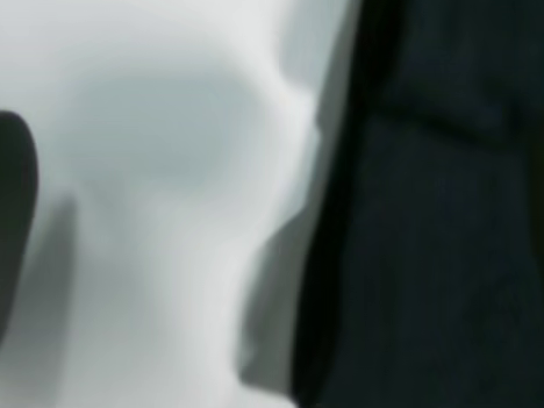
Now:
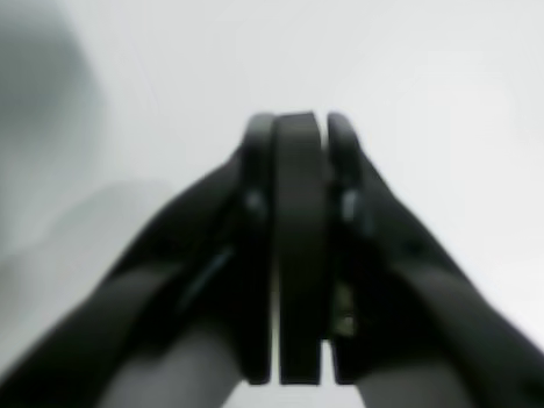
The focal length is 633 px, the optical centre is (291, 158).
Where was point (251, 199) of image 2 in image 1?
on the gripper
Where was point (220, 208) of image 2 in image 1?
on the gripper
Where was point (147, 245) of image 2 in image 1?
on the gripper
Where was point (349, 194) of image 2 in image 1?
on the gripper
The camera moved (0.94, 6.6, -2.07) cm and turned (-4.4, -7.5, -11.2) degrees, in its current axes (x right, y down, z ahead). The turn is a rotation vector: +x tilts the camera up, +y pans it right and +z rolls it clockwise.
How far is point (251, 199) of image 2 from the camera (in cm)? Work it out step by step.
In image 1: it moves with the camera, so can't triangulate
Depth by eye ≈ 9.6 cm
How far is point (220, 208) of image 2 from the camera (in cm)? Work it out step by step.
In image 1: it moves with the camera, so can't triangulate
Depth by eye ≈ 9.3 cm
